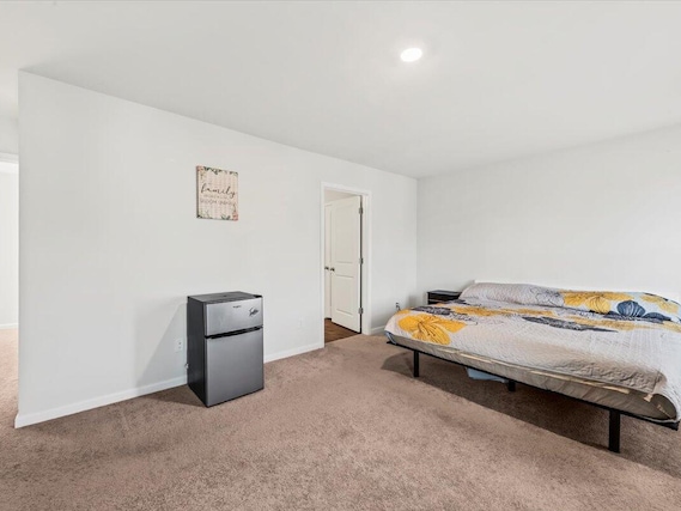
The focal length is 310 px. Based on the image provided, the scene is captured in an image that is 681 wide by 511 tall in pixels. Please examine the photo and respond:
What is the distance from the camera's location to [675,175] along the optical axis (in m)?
3.13

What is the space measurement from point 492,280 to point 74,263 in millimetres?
4675

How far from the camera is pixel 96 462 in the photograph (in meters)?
1.80

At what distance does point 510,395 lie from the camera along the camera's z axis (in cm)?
272

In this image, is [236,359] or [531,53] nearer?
[531,53]

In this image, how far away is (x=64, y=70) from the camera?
2.12 m

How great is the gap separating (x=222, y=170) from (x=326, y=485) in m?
2.77

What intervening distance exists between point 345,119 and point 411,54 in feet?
3.45

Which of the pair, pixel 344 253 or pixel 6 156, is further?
pixel 344 253

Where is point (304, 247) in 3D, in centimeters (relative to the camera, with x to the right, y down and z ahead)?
(-45, -10, 380)

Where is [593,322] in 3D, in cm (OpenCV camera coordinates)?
(225, 60, 278)

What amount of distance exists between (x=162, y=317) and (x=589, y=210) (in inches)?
185

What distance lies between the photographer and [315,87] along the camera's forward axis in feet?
7.73

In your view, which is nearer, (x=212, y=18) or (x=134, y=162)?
(x=212, y=18)

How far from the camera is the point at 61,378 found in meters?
2.28

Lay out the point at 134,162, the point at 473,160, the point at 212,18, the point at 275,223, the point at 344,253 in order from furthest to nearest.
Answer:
the point at 344,253 > the point at 473,160 > the point at 275,223 > the point at 134,162 > the point at 212,18

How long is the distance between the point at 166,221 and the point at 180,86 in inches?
44.4

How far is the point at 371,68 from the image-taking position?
2.11 meters

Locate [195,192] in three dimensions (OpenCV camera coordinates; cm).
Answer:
(-139, -61, 292)

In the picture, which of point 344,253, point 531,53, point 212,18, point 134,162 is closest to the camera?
point 212,18

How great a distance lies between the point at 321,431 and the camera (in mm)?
2155

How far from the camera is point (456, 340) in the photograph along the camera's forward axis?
2.62m

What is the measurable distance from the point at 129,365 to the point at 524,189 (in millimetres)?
4845
